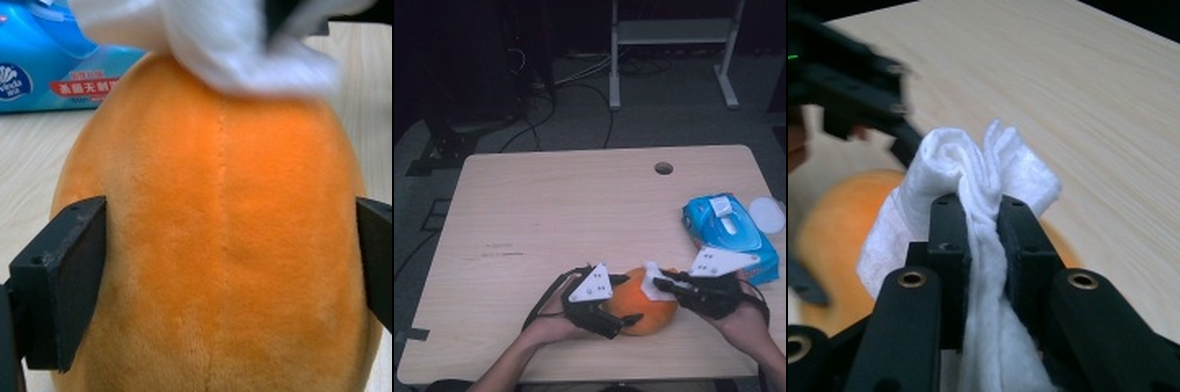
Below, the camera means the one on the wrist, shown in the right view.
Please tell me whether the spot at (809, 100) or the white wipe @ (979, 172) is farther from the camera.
The spot at (809, 100).
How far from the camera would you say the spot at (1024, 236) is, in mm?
82 millimeters.
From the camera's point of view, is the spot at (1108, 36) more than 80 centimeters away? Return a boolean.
False
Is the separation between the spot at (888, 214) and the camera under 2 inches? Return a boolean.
False
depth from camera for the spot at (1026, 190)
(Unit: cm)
11.7 centimeters.
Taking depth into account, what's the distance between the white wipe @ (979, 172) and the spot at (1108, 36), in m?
0.482 meters.
